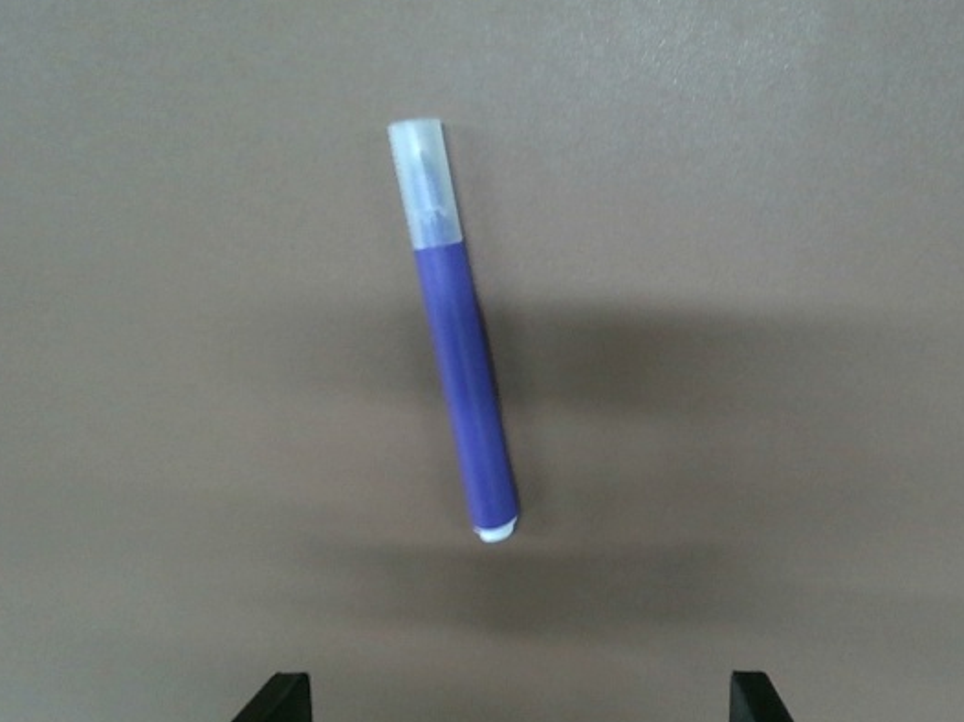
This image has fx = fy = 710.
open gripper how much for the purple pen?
17 millimetres or so.
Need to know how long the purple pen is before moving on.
It comes to about 133 millimetres.
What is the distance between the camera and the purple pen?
The purple pen sits about 220 millimetres away.
